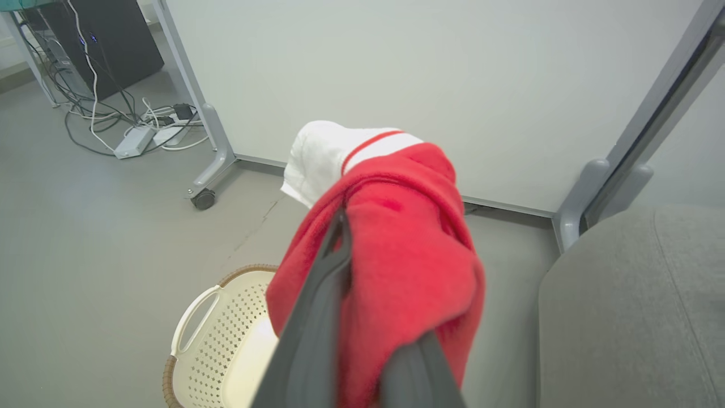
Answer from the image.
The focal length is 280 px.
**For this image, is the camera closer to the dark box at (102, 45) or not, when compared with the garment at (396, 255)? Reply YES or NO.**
NO

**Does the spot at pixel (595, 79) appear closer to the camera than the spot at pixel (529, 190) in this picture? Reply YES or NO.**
YES

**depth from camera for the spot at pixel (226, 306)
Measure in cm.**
47.8

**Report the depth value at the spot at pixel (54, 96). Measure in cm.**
136.7

